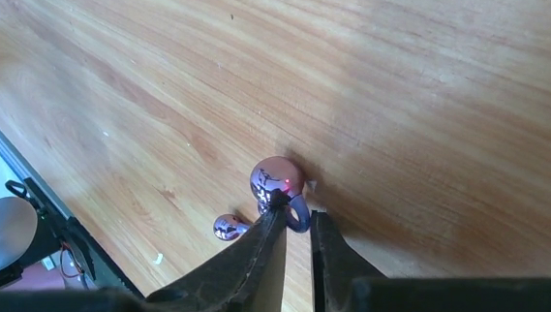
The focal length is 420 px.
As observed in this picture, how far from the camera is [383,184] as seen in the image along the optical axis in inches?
4.70

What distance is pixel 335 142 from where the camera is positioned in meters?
0.127

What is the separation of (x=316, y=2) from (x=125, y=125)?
0.182 m

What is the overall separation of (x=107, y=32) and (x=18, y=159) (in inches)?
21.77

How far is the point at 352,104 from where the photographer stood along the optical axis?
4.55 inches

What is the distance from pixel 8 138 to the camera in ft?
2.167

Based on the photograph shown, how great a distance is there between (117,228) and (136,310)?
0.378 m

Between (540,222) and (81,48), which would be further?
(81,48)

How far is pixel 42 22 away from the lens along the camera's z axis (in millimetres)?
294

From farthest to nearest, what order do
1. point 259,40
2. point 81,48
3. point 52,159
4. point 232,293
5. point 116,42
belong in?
1. point 52,159
2. point 81,48
3. point 116,42
4. point 259,40
5. point 232,293

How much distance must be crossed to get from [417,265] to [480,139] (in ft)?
0.160

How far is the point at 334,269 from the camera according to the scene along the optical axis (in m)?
0.086

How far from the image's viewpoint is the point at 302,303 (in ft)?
0.618

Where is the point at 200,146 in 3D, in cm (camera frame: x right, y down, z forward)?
(-3.4, -0.4, 19.6)

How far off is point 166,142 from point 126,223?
0.163 m

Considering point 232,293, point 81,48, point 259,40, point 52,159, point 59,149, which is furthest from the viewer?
point 52,159

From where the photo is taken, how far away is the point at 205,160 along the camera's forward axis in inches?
7.82

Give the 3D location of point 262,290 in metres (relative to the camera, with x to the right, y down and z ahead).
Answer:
(-0.003, 0.029, 0.090)

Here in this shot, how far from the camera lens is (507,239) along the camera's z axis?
0.313 ft

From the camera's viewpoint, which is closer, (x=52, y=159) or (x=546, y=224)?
(x=546, y=224)

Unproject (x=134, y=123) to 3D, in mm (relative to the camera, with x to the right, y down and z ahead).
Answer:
(-80, -18, 247)

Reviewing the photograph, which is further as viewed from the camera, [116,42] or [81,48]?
[81,48]

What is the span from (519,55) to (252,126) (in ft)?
0.323
